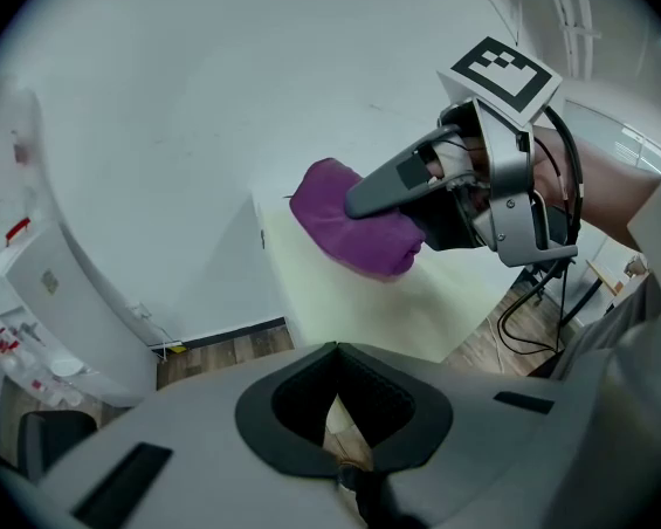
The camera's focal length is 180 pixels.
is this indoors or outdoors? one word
indoors
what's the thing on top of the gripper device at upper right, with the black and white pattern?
a fiducial marker
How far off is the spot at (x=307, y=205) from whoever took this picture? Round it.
18 cm
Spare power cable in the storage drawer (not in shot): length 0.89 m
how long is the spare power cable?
0.89 m
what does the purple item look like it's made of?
fabric
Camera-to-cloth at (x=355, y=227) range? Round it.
15 cm
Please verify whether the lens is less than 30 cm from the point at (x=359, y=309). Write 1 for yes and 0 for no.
1
